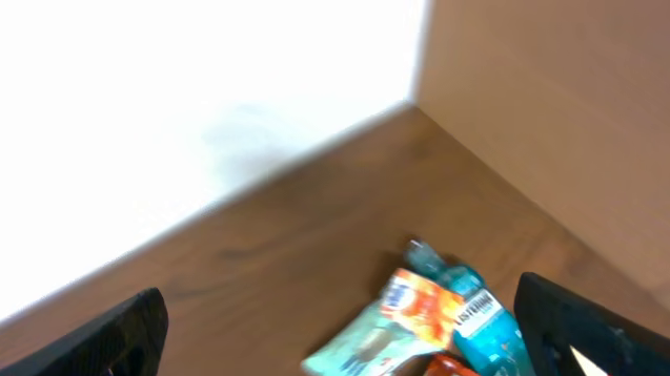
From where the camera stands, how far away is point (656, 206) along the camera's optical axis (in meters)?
0.35

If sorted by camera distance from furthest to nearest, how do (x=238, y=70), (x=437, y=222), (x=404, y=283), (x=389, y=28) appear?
(x=437, y=222) → (x=389, y=28) → (x=404, y=283) → (x=238, y=70)

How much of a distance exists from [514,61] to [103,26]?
1.325 ft

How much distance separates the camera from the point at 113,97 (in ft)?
0.91

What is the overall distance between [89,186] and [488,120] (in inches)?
18.78

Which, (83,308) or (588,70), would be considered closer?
(588,70)

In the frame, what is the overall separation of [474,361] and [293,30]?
0.39 m

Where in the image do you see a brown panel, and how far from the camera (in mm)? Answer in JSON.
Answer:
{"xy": [546, 95], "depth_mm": 385}

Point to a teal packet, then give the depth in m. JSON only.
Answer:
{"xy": [362, 345], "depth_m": 0.357}

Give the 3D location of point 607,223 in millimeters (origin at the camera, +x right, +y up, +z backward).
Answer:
(324, -42, -405)

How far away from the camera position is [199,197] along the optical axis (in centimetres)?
42.2

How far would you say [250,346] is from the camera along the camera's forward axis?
377 millimetres

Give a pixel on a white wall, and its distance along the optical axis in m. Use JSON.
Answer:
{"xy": [189, 83], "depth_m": 0.310}

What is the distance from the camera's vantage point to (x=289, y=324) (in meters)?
0.39

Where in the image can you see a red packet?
(446, 368)

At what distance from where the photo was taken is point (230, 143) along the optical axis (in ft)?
1.28

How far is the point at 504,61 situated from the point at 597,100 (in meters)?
0.11

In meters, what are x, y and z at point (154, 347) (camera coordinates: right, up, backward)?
(-0.044, -0.039, -0.082)

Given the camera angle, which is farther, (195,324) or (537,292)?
(195,324)

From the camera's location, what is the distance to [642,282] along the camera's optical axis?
0.40m

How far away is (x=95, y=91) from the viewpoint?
0.879 ft
